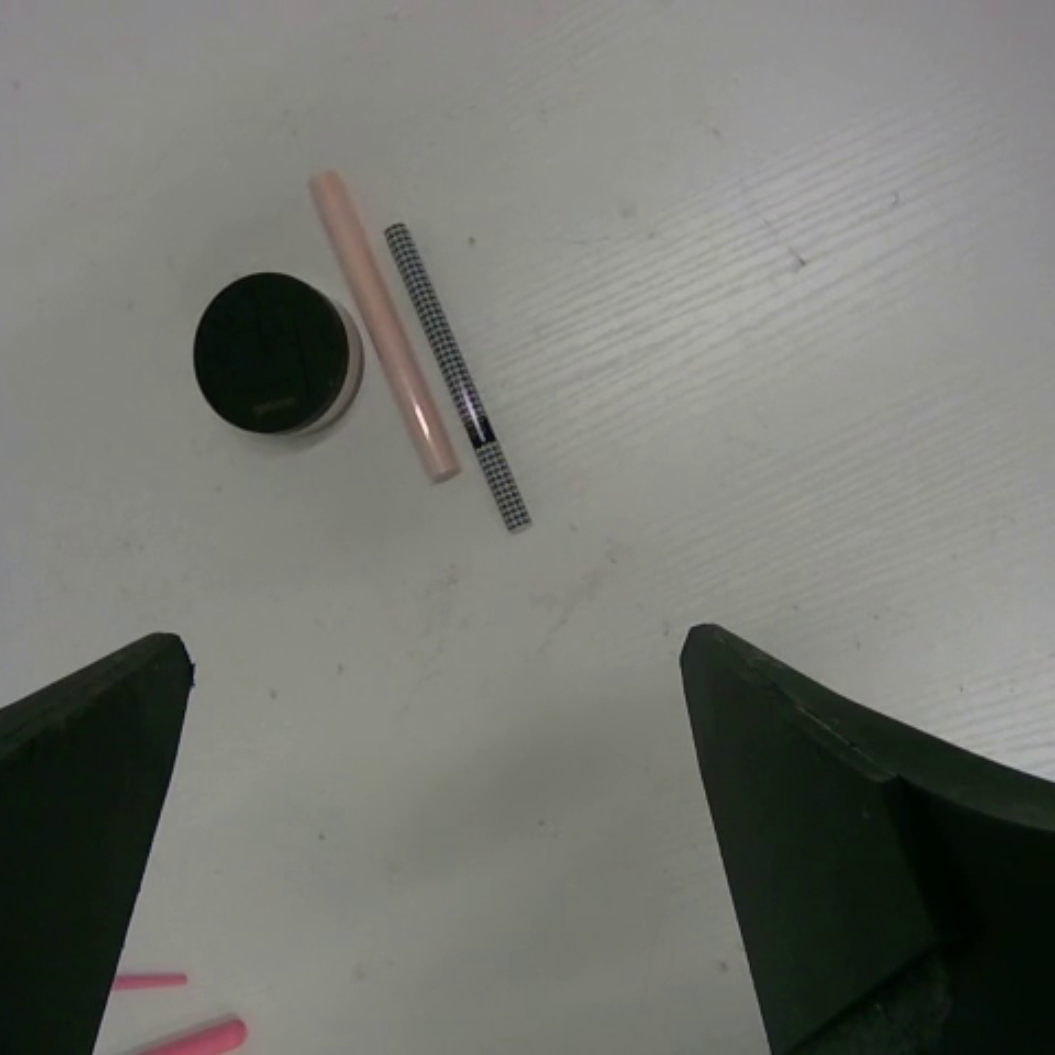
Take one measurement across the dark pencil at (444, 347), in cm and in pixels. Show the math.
Actual size ≈ 13.0 cm
Opposite edges: (393, 224), (520, 528)
Apparent size = √((520 - 393)² + (528 - 224)²) = 329 px
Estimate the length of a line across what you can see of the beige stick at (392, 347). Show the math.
Actual size ≈ 13.2 cm
Opposite edges: (321, 172), (445, 477)
Apparent size = √((445 - 321)² + (477 - 172)²) = 329 px
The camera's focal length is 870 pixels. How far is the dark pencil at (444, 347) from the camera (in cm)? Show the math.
Distance from the camera = focal length × actual size / apparent size = 870 × 13.0 / 329 = 34.4 cm
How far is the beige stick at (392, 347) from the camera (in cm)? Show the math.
Distance from the camera = focal length × actual size / apparent size = 870 × 13.2 / 329 = 34.9 cm
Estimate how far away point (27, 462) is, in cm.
38.6
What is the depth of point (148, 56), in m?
0.36
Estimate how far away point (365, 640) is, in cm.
35.7
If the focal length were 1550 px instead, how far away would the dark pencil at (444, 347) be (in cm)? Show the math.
Distance from the camera = focal length × actual size / apparent size = 1550 × 13.0 / 329 = 61.2 cm
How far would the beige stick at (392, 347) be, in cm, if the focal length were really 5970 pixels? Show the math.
Distance from the camera = focal length × actual size / apparent size = 5970 × 13.2 / 329 = 239.5 cm
